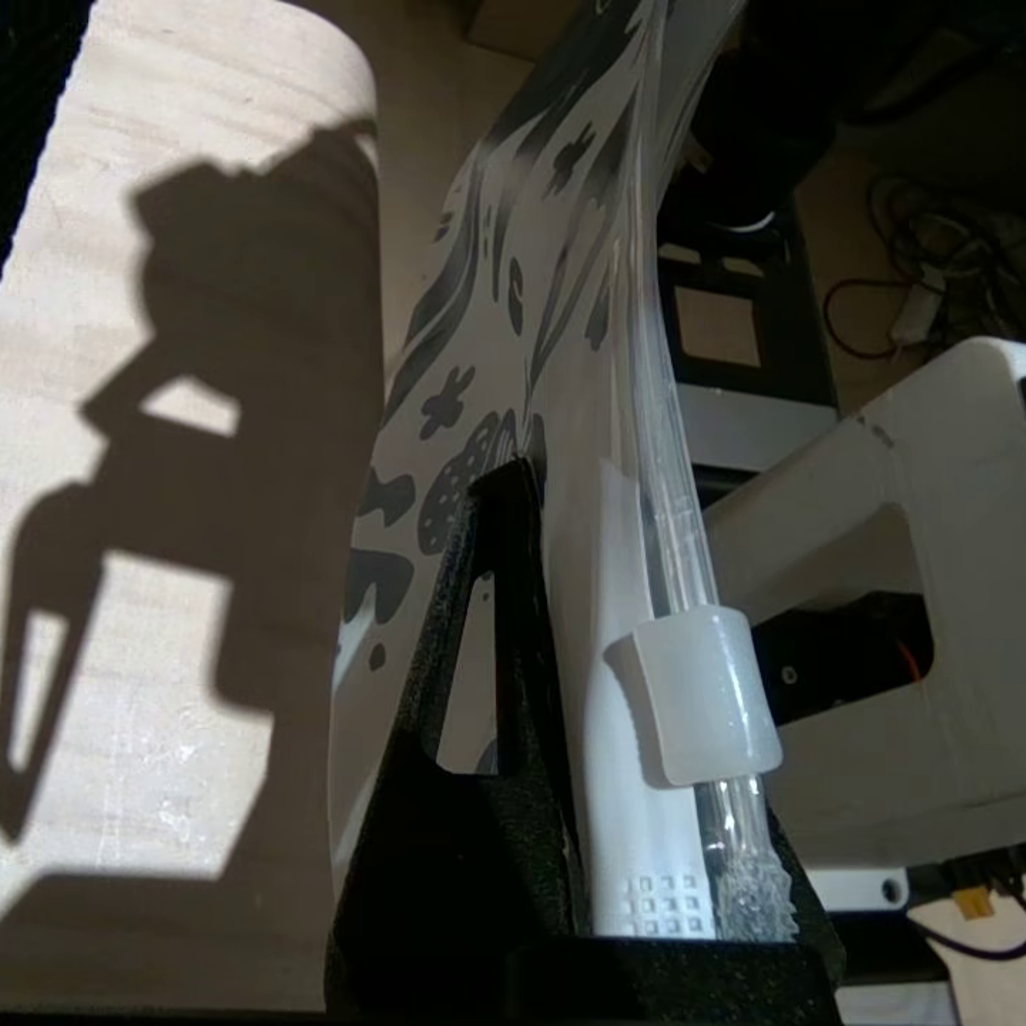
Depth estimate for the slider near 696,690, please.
I'd say 6.6 cm.
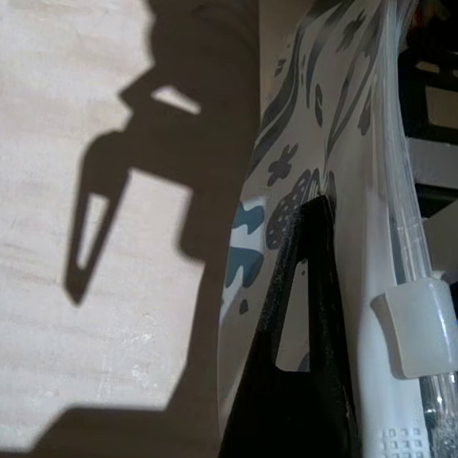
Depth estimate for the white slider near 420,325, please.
I'd say 6.7 cm.
